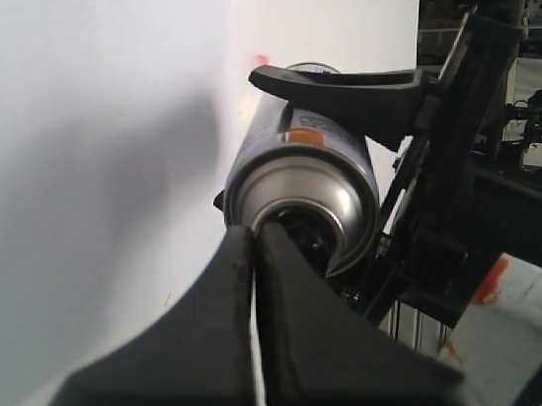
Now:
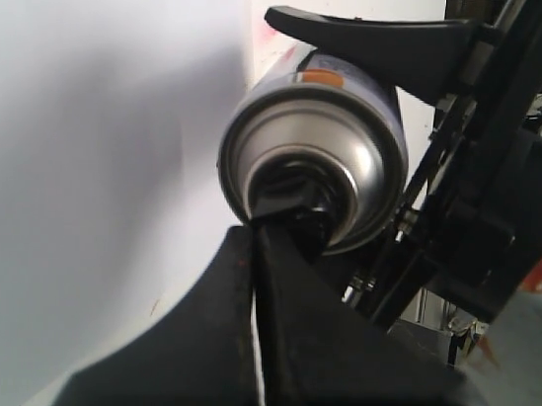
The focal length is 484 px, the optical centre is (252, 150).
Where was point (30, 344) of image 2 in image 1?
[75, 343]
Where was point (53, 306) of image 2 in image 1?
[93, 313]
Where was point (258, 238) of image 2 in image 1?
on the gripper
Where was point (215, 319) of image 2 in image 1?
on the gripper
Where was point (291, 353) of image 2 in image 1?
on the gripper
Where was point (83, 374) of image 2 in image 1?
on the gripper
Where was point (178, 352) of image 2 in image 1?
on the gripper
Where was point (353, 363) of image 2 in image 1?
on the gripper
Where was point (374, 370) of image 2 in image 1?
on the gripper
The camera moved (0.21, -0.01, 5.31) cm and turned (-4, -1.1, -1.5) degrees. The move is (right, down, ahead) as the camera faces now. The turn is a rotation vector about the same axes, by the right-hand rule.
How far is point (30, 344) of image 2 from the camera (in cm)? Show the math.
Same point in image 1: (75, 343)
Lens distortion: small
Corrected for the turn = (75, 343) rotated by (4, 1.1, 1.5) degrees = (85, 299)
Shift in x = 85 - 30 = 55 px
Pixels from centre = 85 - 252 = -167 px
Depth = (focal length * move right - pixels from centre * move ahead) / shift = (484 * 0.21 - (-167) * 5.31) / 55 = (101.64 - (-886.77)) / 55 = 988.41 / 55 = 18.0 cm
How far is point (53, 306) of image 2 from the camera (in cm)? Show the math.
Same point in image 1: (93, 313)
Lens distortion: small
Corrected for the turn = (93, 313) rotated by (4, 1.1, 1.5) degrees = (103, 271)
Shift in x = 103 - 53 = 50 px
Pixels from centre = 103 - 252 = -149 px
Depth = (focal length * move right - pixels from centre * move ahead) / shift = (484 * 0.21 - (-149) * 5.31) / 50 = (101.64 - (-791.19)) / 50 = 892.83 / 50 = 17.9 cm
